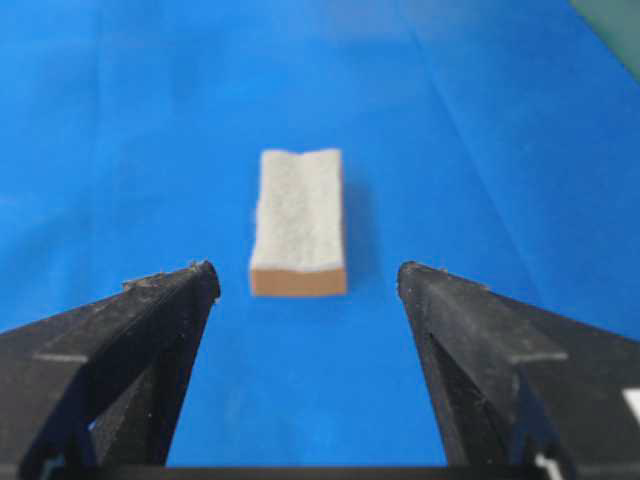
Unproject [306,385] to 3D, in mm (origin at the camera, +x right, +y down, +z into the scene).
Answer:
(-5, 75, 359)

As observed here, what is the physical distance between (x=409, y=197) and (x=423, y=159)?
0.143 ft

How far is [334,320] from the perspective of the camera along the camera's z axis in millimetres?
388

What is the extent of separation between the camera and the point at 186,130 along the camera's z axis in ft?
1.73

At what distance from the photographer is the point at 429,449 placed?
0.33 m

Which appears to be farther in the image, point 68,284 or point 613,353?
point 68,284

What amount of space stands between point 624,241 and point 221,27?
0.42m

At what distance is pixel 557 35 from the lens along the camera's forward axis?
1.938ft

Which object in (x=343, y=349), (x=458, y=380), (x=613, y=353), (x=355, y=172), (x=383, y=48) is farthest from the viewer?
(x=383, y=48)

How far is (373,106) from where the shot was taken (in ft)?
1.75

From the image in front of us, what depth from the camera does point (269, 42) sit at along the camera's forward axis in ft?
2.01

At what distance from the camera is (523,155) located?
0.48 meters

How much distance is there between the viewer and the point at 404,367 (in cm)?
36.3

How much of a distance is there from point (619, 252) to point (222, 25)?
427mm

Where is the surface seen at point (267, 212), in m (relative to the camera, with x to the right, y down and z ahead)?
(-0.031, -0.023, 0.414)

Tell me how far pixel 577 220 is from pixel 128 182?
0.32 metres

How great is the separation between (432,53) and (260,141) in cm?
18.8

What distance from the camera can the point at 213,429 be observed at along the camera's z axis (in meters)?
0.34

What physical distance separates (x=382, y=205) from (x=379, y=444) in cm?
17.8

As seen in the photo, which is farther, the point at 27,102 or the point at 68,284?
the point at 27,102

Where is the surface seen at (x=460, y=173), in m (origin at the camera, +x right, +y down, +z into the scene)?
(0.105, -0.055, 0.471)

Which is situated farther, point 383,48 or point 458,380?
point 383,48

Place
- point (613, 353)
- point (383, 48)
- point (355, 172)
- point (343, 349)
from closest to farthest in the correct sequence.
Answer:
point (613, 353), point (343, 349), point (355, 172), point (383, 48)
